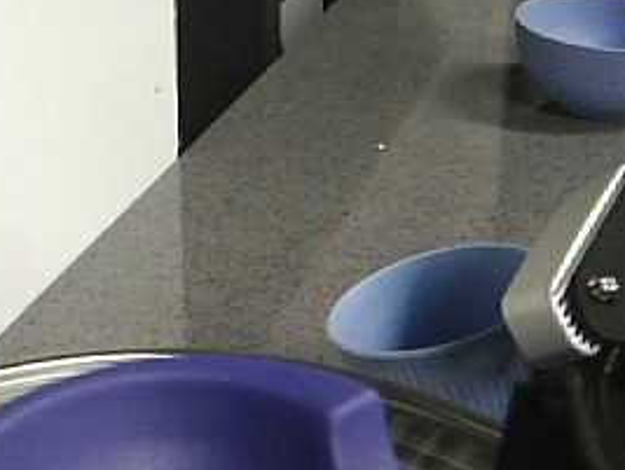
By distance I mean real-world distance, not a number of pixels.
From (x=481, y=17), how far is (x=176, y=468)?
3.415 ft

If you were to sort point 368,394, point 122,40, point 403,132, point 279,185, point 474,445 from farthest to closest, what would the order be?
point 403,132, point 279,185, point 122,40, point 474,445, point 368,394

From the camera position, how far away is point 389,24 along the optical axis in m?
1.08

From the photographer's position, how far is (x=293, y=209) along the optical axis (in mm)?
764

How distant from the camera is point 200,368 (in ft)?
0.37

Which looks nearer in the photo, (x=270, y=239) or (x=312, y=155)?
(x=270, y=239)

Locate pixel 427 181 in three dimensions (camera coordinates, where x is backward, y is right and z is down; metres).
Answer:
(-0.804, 0.079, -0.038)

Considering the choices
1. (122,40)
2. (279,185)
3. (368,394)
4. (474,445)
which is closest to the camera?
(368,394)

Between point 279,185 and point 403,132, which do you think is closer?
point 279,185

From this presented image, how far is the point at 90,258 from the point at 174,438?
1.975ft

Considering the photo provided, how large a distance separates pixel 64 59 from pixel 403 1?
0.59 m

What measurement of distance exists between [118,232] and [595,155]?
0.35 metres

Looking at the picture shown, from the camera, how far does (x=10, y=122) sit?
58.7 cm

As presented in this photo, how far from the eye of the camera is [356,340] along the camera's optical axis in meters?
0.44

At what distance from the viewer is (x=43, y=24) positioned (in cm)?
59.8

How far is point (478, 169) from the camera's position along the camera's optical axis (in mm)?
818

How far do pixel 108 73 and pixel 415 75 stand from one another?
0.35 meters

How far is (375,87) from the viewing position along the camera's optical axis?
0.95 meters

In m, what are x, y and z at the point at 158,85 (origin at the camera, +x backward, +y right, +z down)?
(-0.767, -0.104, -0.101)

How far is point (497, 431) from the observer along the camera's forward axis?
18.5cm

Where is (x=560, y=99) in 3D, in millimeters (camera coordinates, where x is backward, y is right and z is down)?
(-884, 187, -103)

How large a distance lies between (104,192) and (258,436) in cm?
62.0
